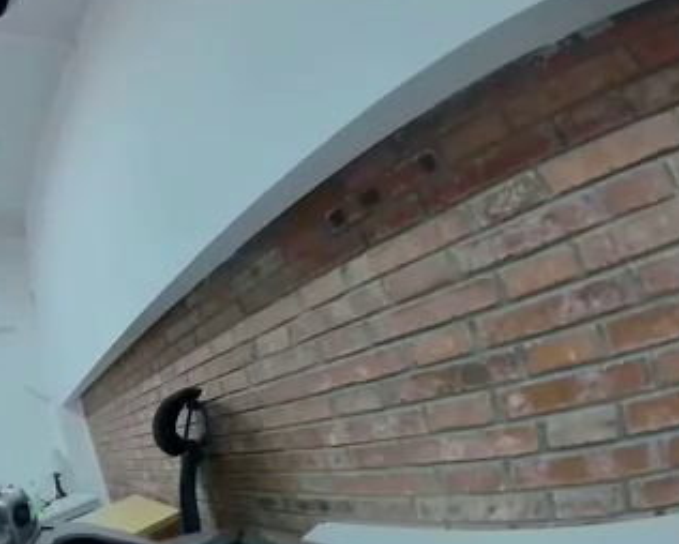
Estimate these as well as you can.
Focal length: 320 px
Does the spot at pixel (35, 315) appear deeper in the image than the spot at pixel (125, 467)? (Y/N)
Y

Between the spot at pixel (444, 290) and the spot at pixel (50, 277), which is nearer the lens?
the spot at pixel (444, 290)

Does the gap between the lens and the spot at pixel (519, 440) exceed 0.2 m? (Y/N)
Y

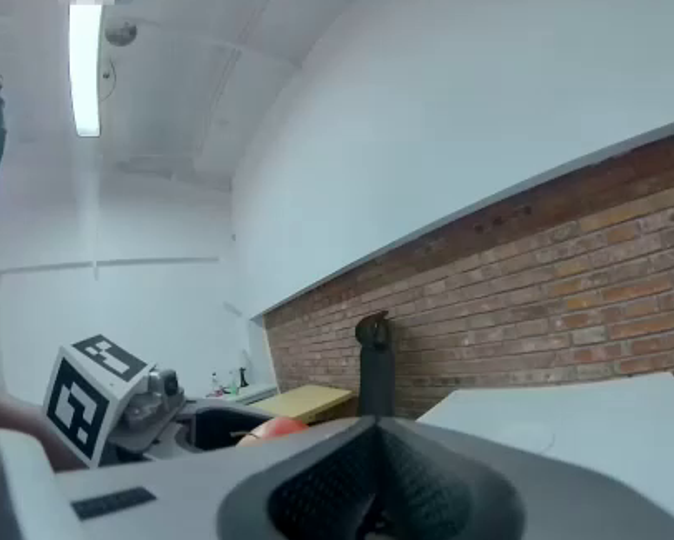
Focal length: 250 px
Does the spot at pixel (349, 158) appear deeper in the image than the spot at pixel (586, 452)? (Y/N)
Y

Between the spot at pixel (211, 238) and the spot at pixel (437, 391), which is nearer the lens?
the spot at pixel (437, 391)

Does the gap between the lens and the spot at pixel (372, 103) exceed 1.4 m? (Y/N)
N

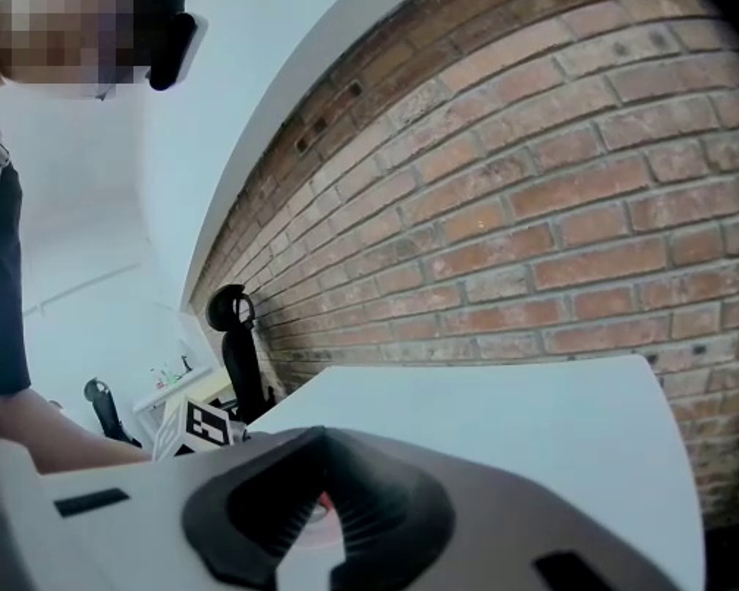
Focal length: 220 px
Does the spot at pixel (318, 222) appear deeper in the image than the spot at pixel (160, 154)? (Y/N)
N

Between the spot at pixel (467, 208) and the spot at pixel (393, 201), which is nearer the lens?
the spot at pixel (467, 208)

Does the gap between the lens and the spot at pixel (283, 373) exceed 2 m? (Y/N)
N

